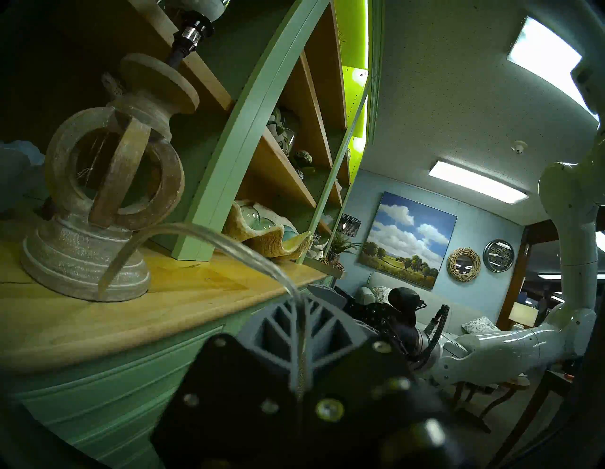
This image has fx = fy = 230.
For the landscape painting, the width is 1.289 m.
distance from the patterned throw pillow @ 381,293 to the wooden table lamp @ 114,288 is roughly 3.061 m
